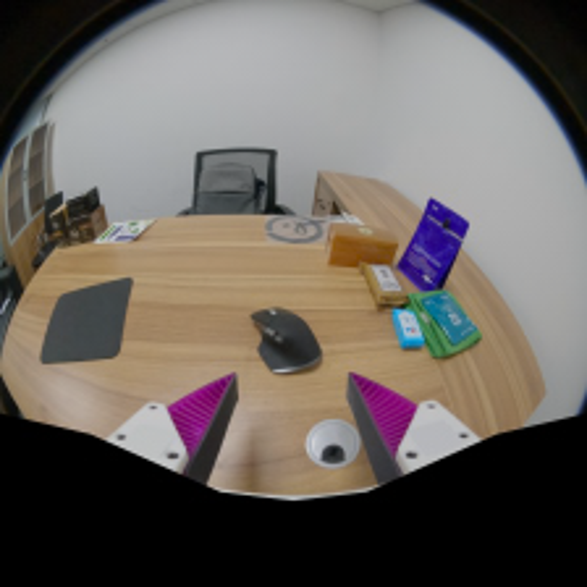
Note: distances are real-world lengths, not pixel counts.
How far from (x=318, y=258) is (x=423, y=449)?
1.579ft

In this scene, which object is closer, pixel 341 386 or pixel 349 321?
pixel 341 386

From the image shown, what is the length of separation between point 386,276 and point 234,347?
12.54 inches

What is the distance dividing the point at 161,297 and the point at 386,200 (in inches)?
40.62

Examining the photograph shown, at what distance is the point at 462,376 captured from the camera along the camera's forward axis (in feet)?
1.009

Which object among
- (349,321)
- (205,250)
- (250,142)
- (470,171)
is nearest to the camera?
(349,321)

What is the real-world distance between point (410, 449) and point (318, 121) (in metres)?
1.805

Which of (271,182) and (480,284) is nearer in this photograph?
(480,284)

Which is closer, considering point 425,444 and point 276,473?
point 425,444

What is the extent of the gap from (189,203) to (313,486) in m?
1.957

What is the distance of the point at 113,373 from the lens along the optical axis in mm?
249

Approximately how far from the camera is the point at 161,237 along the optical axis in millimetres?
542

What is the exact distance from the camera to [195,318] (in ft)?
1.165

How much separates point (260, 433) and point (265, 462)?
1.53 inches

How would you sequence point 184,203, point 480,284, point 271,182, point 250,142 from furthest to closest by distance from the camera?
point 184,203
point 250,142
point 271,182
point 480,284

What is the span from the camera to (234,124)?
4.193 ft

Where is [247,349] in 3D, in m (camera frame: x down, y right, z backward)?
(0.084, -0.068, -0.325)

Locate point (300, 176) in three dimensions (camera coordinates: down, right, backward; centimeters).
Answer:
(-89.1, 4.8, -161.1)

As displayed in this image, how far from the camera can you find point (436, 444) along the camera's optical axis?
0.202 ft

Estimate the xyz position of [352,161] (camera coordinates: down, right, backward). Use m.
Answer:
(-1.020, 0.454, -1.530)

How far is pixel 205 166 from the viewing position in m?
0.979

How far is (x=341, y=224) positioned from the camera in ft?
1.626

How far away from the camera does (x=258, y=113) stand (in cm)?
124.0
